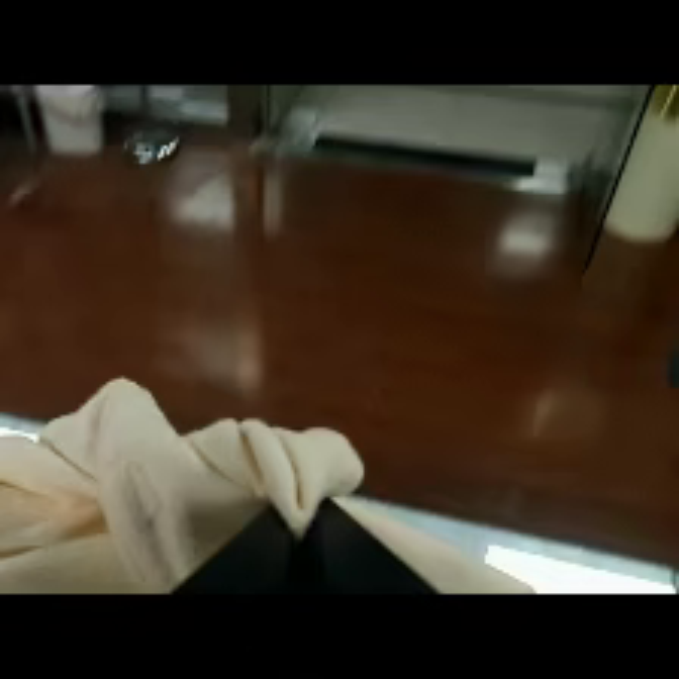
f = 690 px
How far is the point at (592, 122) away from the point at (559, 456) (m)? 0.624 metres
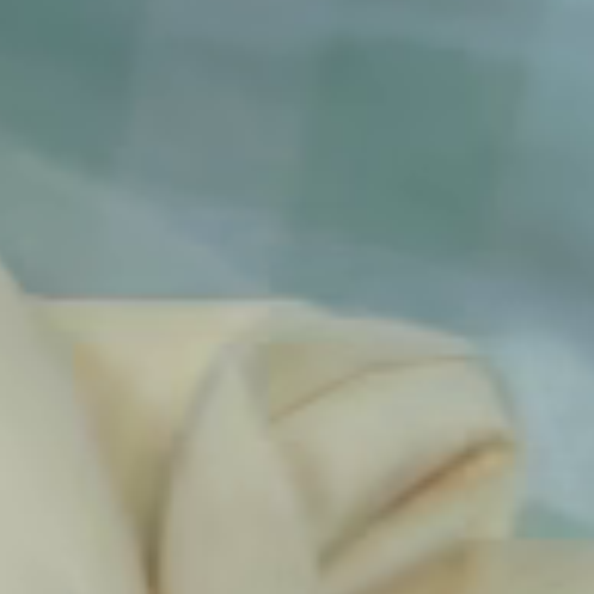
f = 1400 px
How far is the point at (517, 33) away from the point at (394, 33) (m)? 0.023 metres
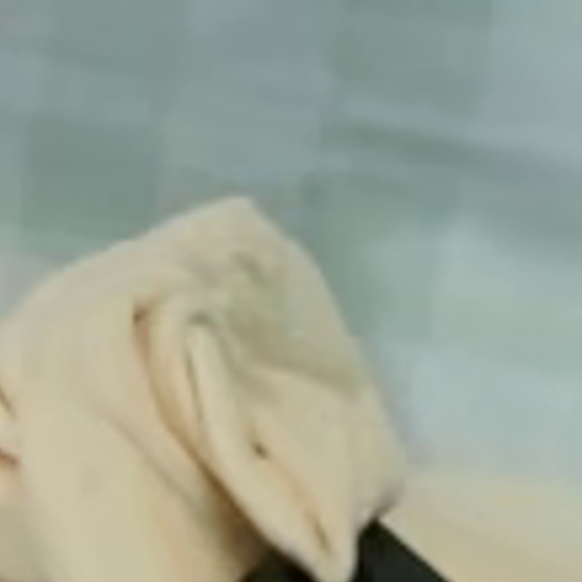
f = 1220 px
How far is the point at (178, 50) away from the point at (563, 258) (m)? 0.114 metres
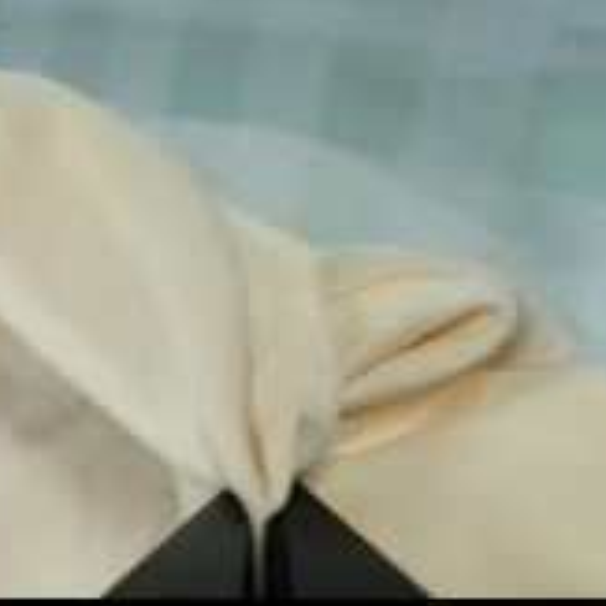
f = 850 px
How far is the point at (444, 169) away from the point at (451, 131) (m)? 0.013 metres
